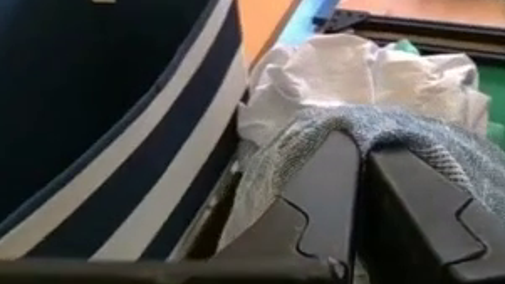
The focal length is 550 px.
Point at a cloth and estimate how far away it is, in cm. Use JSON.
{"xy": [329, 73], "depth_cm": 68.2}
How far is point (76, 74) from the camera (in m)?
0.693
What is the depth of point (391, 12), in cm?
86.0
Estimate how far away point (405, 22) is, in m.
0.835
